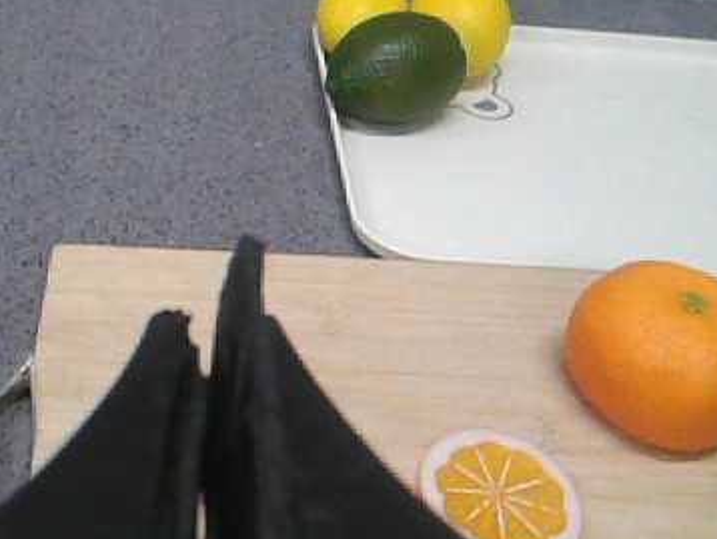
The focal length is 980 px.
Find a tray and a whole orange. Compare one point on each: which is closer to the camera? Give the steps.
Tray: at (603, 149), depth ≈ 58.3 cm
Whole orange: at (669, 343), depth ≈ 35.9 cm
Comparison: 35.9 < 58.3
Closer to the camera: whole orange
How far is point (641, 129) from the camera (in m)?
0.607
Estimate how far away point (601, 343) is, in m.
0.373
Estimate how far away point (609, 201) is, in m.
0.537
